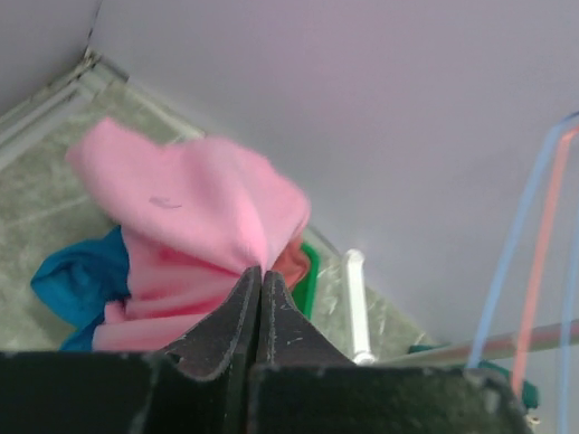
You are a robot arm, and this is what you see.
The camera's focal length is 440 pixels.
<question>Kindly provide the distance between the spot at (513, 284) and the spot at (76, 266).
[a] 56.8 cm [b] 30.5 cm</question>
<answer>[a]</answer>
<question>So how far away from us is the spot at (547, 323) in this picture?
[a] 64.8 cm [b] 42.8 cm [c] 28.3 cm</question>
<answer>[a]</answer>
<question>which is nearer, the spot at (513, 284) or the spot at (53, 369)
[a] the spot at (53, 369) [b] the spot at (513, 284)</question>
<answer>[a]</answer>
